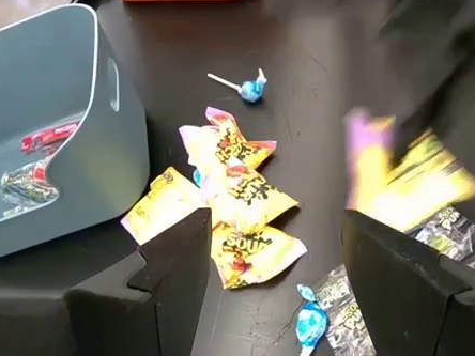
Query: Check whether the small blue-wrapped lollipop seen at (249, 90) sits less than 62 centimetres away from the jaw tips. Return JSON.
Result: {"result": true}
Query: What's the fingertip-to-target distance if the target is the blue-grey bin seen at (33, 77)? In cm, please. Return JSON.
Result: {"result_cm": 37.0}
